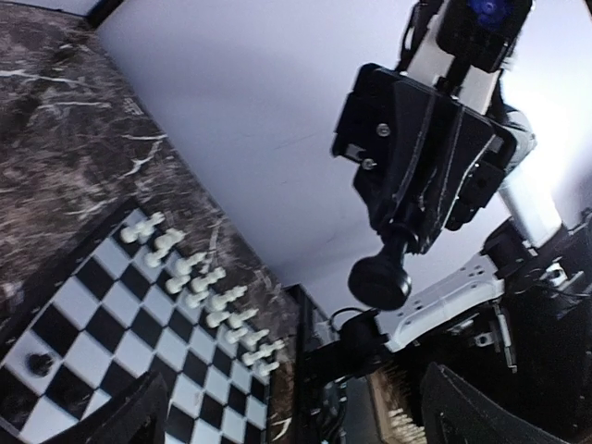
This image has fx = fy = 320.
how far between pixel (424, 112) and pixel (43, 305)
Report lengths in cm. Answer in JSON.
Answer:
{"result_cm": 26.1}
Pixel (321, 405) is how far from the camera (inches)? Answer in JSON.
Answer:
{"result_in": 17.4}
